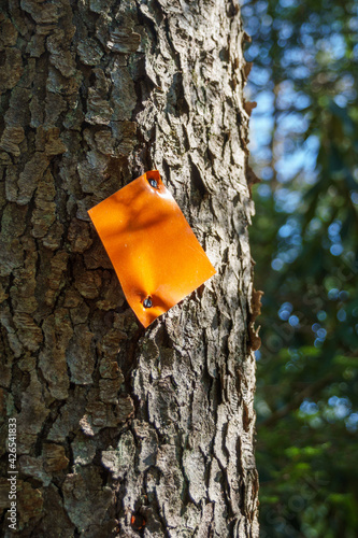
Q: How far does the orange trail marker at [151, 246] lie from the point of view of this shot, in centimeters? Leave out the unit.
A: 67.9
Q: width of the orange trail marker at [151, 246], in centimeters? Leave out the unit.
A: 8.2
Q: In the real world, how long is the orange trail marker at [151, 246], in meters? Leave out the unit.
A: 0.122
